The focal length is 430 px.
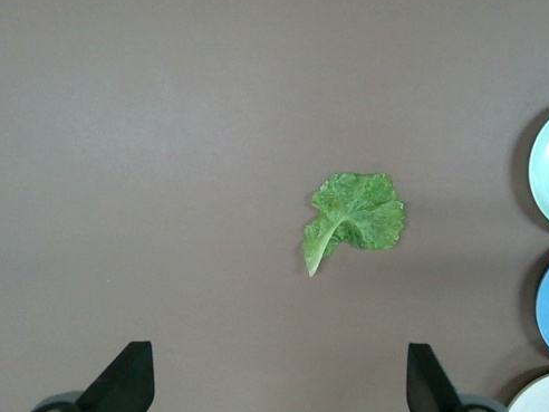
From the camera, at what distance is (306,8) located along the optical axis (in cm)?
59.5

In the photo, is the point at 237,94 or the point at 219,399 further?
the point at 219,399

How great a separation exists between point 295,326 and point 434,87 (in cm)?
40.1

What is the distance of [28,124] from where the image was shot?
0.636 m

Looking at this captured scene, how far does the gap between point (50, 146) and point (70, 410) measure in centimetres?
60.4

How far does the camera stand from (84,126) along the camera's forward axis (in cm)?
63.1

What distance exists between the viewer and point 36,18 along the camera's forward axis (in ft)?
2.031

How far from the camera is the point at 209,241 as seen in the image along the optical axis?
2.093ft

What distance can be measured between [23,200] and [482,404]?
684mm

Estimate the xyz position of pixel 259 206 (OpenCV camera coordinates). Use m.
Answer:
(-0.021, 0.000, 0.628)

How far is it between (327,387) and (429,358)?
22.32 inches

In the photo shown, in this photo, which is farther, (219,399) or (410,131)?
(219,399)

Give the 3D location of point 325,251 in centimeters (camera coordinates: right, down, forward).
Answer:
(7.4, 6.6, 62.4)

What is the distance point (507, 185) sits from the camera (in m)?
0.601

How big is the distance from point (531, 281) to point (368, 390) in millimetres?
293

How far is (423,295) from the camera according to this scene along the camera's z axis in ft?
2.053

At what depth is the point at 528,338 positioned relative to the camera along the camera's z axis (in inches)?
24.49

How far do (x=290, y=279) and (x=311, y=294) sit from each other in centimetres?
3.8

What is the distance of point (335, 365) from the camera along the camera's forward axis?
2.118 ft

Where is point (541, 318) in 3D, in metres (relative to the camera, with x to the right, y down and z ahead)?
(0.390, 0.165, 0.600)
